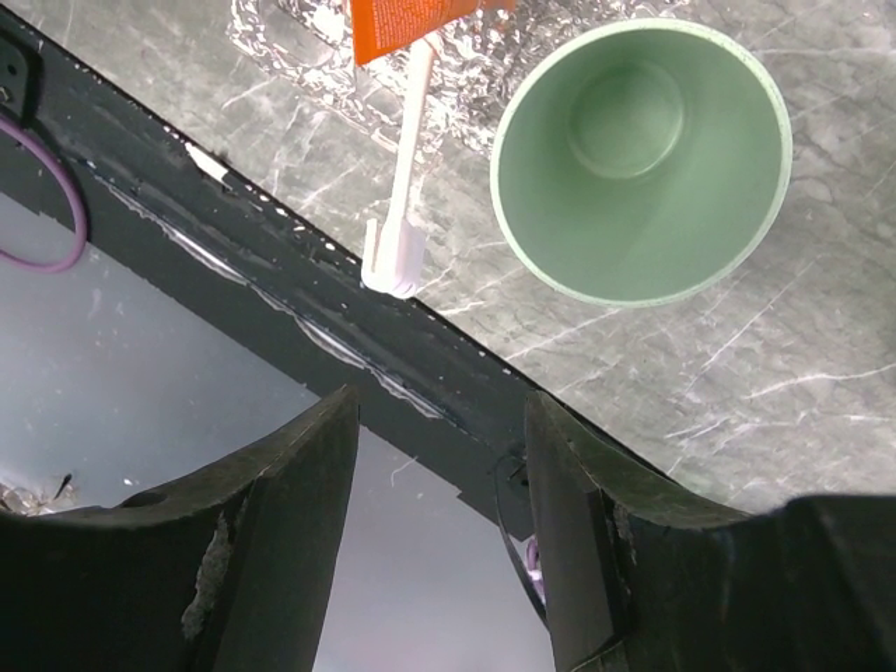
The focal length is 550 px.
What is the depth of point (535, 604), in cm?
44.9
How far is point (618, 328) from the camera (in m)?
0.337
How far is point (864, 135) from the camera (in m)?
0.258
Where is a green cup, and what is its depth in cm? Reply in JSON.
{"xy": [641, 157], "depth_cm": 28.1}
